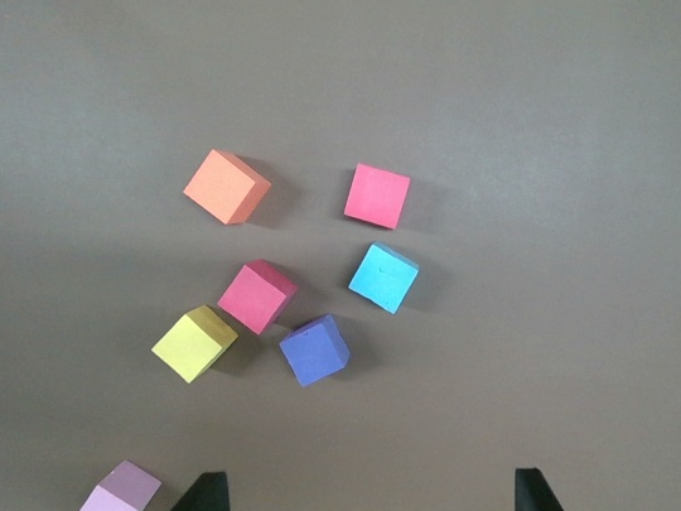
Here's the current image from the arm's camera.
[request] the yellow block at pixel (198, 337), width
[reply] Around 8.1 centimeters
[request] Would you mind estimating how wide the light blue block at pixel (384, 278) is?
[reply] Around 6.0 centimeters
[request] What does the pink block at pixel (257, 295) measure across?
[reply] Around 6.5 centimeters
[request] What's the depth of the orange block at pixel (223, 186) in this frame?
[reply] Around 53.4 centimeters
